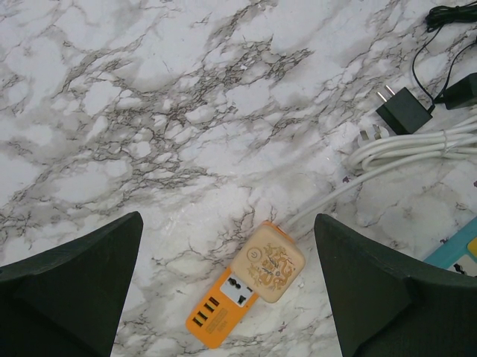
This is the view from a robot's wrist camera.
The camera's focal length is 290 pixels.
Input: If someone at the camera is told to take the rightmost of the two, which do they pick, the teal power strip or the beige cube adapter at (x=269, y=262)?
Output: the teal power strip
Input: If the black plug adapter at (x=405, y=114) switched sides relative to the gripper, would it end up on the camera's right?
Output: no
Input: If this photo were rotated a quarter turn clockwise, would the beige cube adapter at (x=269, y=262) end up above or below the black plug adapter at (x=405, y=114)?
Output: above
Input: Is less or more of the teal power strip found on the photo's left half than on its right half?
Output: less
